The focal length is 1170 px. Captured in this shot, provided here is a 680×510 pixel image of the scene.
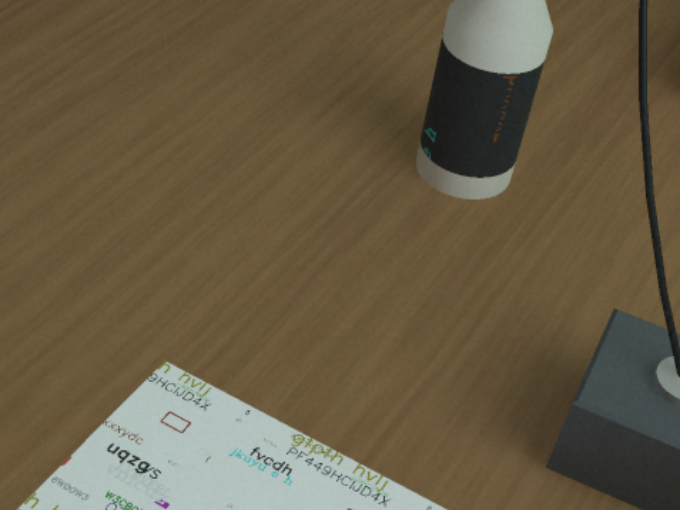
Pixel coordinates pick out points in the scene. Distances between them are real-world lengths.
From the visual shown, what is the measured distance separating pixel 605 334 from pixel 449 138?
0.159 m

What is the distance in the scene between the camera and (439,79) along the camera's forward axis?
2.013 ft

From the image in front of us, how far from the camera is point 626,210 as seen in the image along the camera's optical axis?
2.145ft

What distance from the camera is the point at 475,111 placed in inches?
23.86

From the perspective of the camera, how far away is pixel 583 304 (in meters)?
0.591

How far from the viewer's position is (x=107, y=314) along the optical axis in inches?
21.42

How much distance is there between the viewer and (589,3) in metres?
0.825

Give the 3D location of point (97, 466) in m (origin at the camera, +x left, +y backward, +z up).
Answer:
(0.100, -0.478, -0.087)

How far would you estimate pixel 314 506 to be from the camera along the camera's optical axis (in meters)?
0.477

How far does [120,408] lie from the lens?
0.503m

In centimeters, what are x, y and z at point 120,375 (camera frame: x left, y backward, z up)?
(9.7, -51.7, -5.3)

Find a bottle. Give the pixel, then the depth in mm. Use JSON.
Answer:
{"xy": [488, 71], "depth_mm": 590}
